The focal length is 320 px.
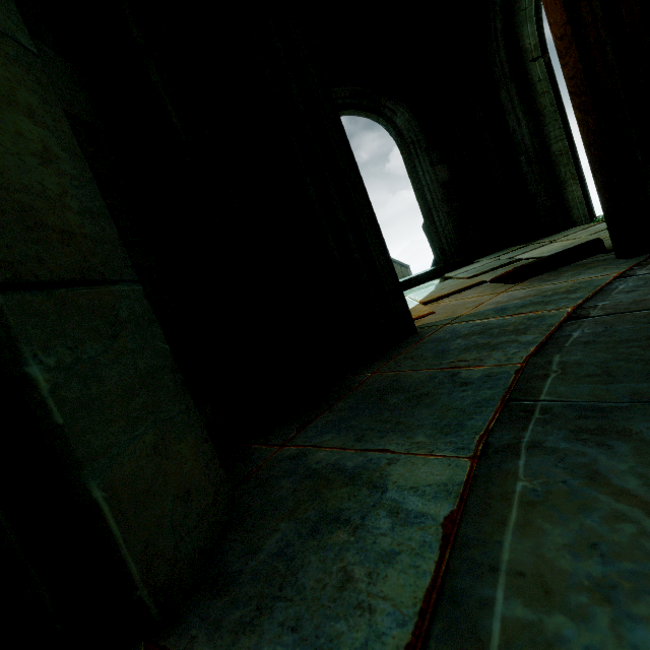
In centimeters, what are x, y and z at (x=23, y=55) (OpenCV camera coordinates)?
(-96, -86, 103)

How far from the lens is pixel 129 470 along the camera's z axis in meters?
0.87

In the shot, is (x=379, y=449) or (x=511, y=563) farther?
(x=379, y=449)

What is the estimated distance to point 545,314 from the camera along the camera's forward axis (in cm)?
202

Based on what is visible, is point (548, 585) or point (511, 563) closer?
point (548, 585)

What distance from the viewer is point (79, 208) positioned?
103 cm

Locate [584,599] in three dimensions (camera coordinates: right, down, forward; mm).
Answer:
(435, 461, 545)

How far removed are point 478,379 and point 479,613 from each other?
3.43ft

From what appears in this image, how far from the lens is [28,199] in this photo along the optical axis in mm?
872

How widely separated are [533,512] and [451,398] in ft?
2.27

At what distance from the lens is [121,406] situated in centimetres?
92

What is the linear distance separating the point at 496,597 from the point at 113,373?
41.1 inches

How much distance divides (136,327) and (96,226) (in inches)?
14.0

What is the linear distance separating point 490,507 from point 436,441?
1.17ft

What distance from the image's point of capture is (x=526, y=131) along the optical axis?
19.8ft

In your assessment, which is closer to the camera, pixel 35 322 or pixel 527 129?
pixel 35 322

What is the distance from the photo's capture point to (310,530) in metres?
0.96

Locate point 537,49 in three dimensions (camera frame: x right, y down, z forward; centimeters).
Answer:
(371, -481, 567)

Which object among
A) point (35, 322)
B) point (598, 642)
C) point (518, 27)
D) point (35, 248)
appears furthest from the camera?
point (518, 27)

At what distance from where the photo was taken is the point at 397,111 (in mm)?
7609

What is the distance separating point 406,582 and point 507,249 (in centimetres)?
714

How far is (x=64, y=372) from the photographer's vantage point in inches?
31.4

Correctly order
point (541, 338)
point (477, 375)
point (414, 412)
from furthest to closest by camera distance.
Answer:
point (541, 338) > point (477, 375) > point (414, 412)
